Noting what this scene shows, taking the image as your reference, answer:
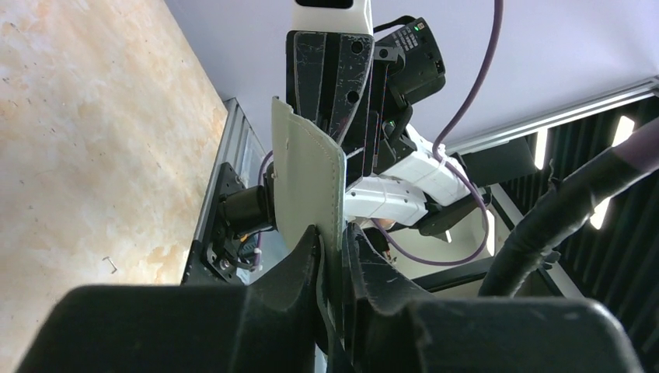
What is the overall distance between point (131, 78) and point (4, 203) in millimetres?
217

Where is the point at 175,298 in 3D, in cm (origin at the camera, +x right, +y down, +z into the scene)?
(-1.6, 1.1, 3.4)

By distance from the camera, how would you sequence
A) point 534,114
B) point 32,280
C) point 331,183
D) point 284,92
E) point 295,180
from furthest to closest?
point 534,114, point 284,92, point 32,280, point 295,180, point 331,183

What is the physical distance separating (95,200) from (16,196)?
0.062m

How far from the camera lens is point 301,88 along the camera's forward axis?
0.219m

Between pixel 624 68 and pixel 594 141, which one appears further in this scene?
pixel 594 141

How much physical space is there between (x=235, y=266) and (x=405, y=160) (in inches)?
10.22

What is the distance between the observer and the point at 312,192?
0.147 meters

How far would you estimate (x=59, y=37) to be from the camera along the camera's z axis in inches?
11.45

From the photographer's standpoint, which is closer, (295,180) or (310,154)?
(310,154)

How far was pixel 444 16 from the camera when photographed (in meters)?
0.629

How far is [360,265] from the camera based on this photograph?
0.100m

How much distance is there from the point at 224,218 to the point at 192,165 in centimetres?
8.3

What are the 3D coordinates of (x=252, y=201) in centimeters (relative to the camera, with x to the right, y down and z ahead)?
(-11.2, 2.1, 46.0)

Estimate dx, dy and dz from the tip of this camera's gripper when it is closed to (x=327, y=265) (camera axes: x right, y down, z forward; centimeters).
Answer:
(-0.3, 1.1, -2.1)

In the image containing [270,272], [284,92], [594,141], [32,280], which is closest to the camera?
[270,272]

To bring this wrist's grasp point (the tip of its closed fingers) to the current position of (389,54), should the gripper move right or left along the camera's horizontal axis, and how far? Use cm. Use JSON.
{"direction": "right", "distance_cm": 4.2}

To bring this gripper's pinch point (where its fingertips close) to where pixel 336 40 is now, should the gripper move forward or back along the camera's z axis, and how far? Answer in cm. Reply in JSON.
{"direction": "forward", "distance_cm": 7.0}

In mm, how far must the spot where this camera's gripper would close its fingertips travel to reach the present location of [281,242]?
578

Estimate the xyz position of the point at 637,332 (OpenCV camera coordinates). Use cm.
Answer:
(278.0, 133.8, 305.6)

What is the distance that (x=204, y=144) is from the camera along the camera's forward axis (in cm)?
50.6

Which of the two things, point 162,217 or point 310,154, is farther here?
point 162,217

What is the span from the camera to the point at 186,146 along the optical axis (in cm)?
45.2

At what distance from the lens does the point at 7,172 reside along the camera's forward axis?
0.214 metres

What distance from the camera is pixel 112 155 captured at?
0.309 meters

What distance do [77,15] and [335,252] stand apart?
1.210 ft

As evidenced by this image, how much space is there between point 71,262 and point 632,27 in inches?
38.88
